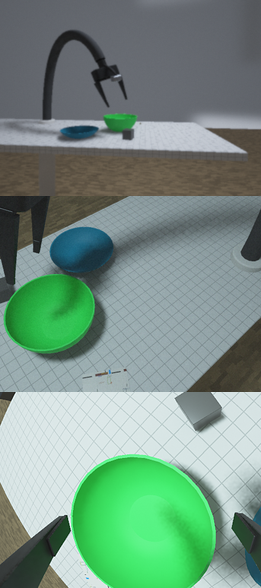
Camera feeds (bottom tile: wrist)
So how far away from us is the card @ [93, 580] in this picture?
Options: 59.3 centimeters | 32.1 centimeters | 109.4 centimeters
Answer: 32.1 centimeters
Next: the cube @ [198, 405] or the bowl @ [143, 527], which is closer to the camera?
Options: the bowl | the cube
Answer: the cube
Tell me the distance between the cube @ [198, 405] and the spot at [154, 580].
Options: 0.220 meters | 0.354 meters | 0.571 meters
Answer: 0.220 meters
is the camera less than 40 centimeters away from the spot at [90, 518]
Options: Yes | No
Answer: Yes
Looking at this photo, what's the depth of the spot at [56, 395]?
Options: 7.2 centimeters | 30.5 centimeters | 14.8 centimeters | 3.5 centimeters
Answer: 30.5 centimeters
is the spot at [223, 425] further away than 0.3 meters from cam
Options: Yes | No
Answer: No
